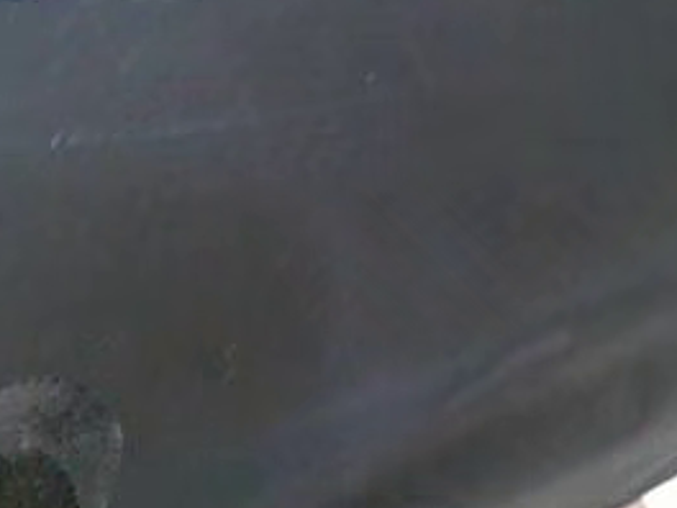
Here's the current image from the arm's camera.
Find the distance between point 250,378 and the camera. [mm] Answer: 216 mm
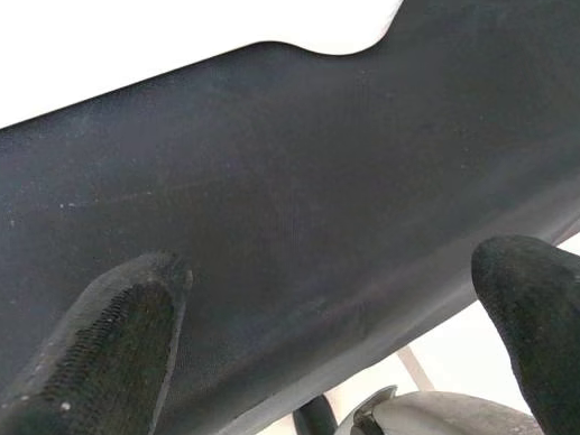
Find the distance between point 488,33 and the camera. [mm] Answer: 224 mm
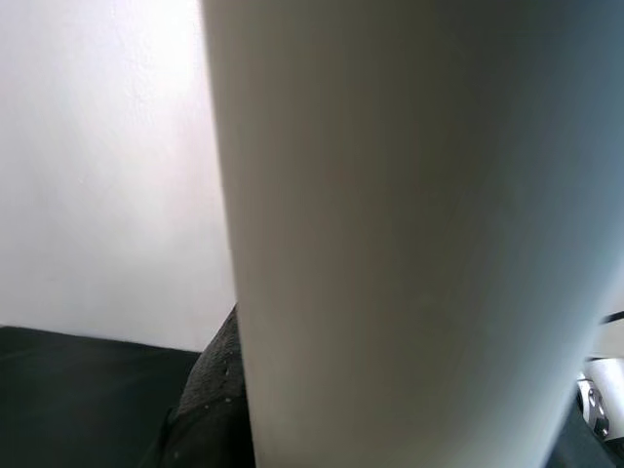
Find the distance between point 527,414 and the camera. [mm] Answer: 63 mm
